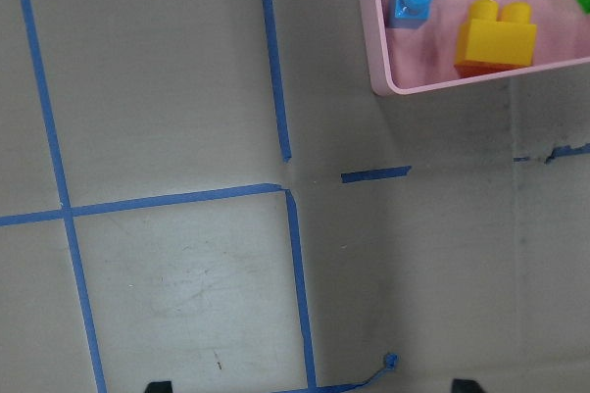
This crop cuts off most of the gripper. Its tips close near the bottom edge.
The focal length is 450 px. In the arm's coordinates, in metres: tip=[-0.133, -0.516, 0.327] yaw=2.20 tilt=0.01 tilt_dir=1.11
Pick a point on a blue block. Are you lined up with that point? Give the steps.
Blue block: pixel (410, 0)
Spot straight below the gripper: (291, 237)
Offset right in the picture ≈ 0.107 m
Offset up in the picture ≈ 0.218 m
Picture right, in the arm's axes = (cos(yaw), sin(yaw)) = (cos(2.20), sin(2.20)) = (-0.589, 0.808)
Picture up, in the arm's axes = (-sin(yaw), cos(yaw)) = (-0.808, -0.589)
Move = offset right · picture right + offset up · picture up = 0.107 · (-0.589, 0.808) + 0.218 · (-0.808, -0.589) = (-0.239, -0.042) m
Target = tip + move = (-0.133, -0.516) + (-0.239, -0.042) = (-0.372, -0.558) m
Distance to move = √((-0.239)² + (-0.042)²) = 0.243 m
Lined up (within 0.02 m)? 0.243 ≥ 0.02, so no
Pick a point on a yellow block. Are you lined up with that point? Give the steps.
Yellow block: pixel (502, 44)
Spot straight below the gripper: (291, 237)
Offset right in the picture ≈ 0.202 m
Offset up in the picture ≈ 0.186 m
Picture right, in the arm's axes = (cos(yaw), sin(yaw)) = (cos(2.20), sin(2.20)) = (-0.589, 0.808)
Picture up, in the arm's axes = (-sin(yaw), cos(yaw)) = (-0.808, -0.589)
Move = offset right · picture right + offset up · picture up = 0.202 · (-0.589, 0.808) + 0.186 · (-0.808, -0.589) = (-0.269, 0.054) m
Target = tip + move = (-0.133, -0.516) + (-0.269, 0.054) = (-0.402, -0.462) m
Distance to move = √((-0.269)² + 0.054²) = 0.274 m
Lined up (within 0.02 m)? 0.274 ≥ 0.02, so no
